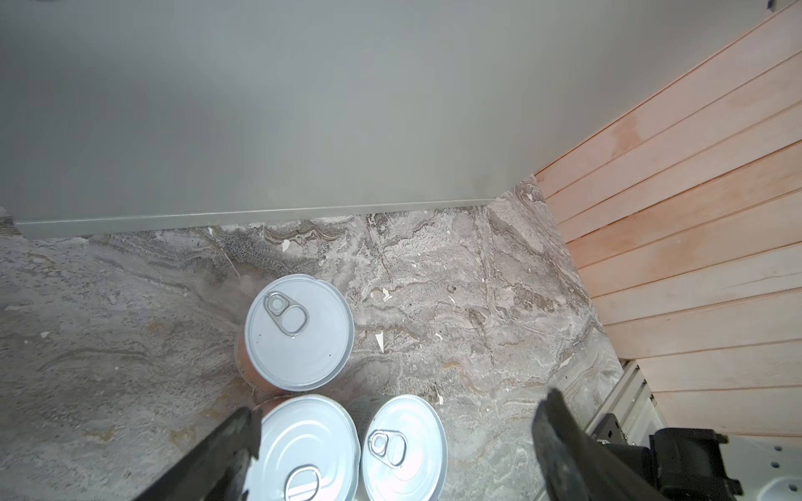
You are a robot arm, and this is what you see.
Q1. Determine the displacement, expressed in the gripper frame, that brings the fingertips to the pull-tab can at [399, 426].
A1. 0.007 m to the right, 0.113 m down, 0.075 m forward.

